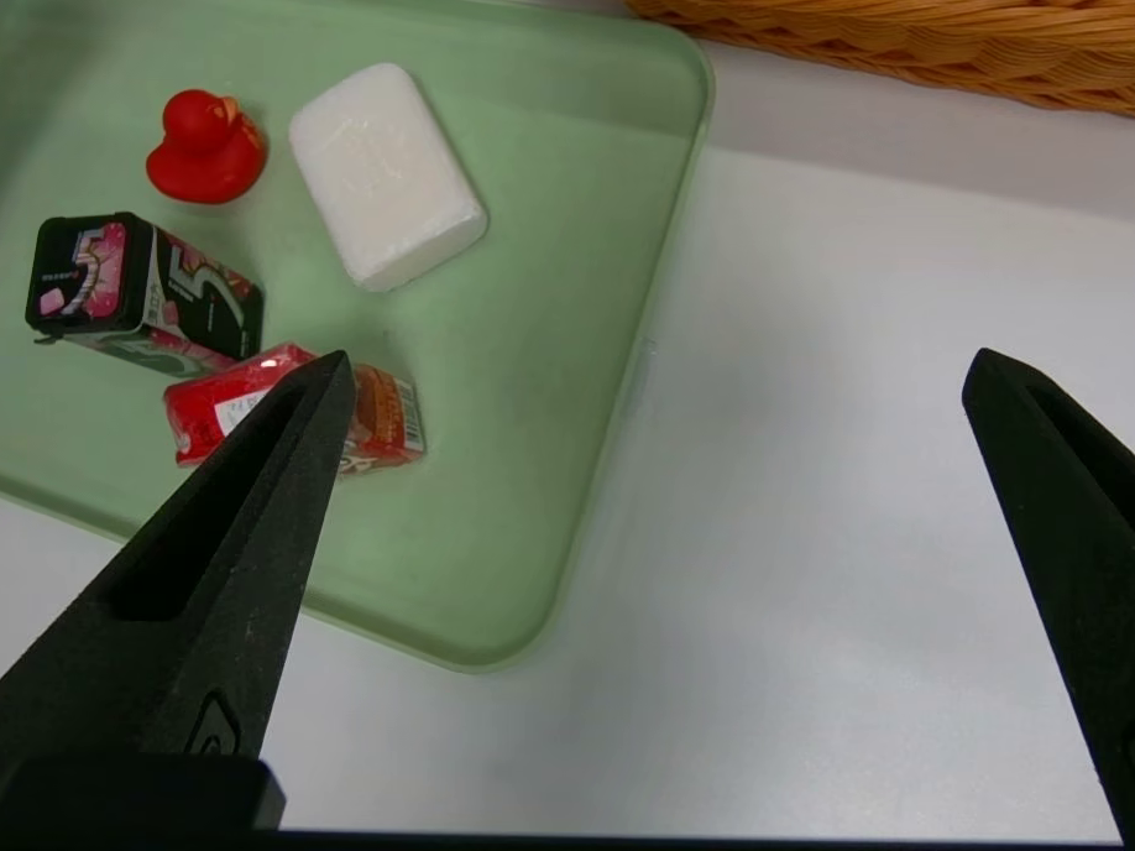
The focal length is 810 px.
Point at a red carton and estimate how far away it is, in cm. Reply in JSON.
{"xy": [385, 414], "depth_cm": 28.9}
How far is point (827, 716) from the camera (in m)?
0.278
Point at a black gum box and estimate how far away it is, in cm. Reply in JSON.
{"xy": [144, 292], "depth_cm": 27.8}
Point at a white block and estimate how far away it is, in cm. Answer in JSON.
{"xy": [387, 173], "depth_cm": 32.2}
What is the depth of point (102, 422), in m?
0.357
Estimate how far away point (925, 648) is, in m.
0.276
